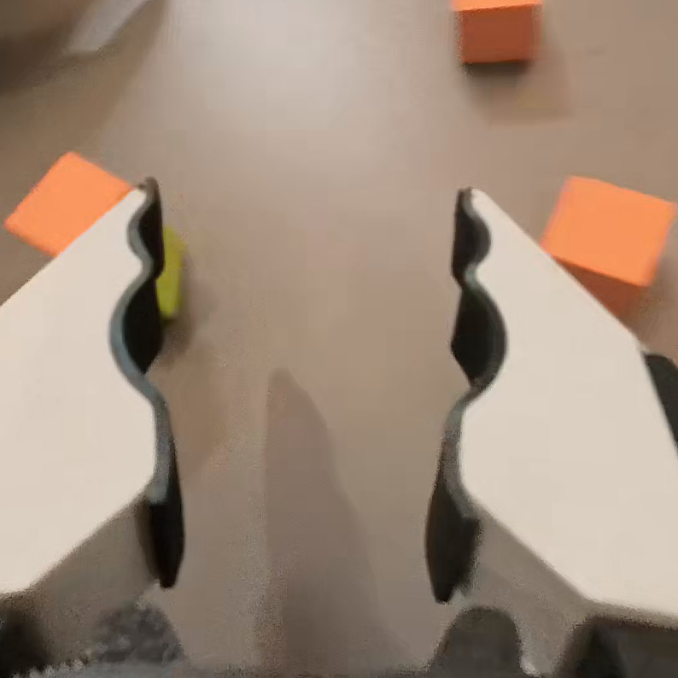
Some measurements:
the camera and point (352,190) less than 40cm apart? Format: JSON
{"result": true}
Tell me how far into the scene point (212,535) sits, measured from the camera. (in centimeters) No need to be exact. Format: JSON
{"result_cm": 19}
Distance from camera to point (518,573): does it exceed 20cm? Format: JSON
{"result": false}
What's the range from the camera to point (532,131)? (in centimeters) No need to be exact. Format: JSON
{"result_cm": 22}
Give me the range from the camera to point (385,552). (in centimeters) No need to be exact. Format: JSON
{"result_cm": 18}
